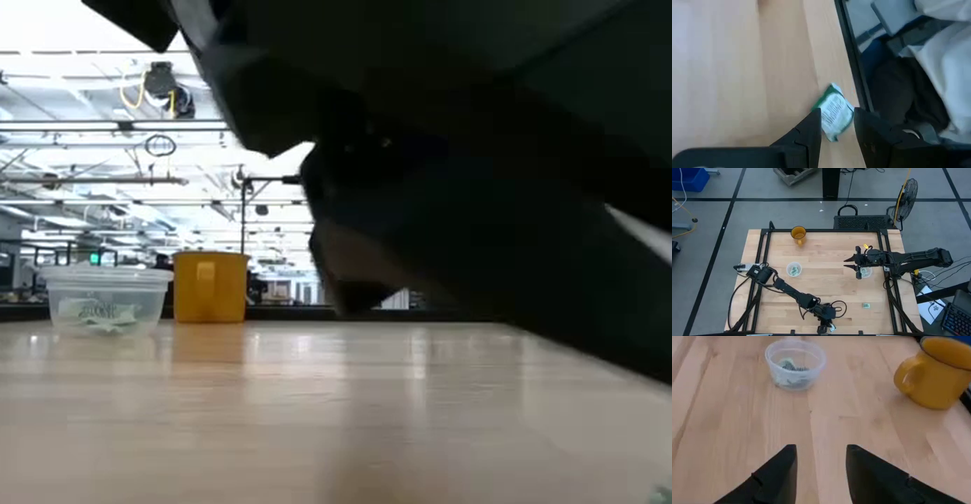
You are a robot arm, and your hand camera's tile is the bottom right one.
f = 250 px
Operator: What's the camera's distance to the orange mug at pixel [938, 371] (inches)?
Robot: Its depth is about 15.8 inches.
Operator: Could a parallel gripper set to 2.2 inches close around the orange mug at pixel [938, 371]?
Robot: No.
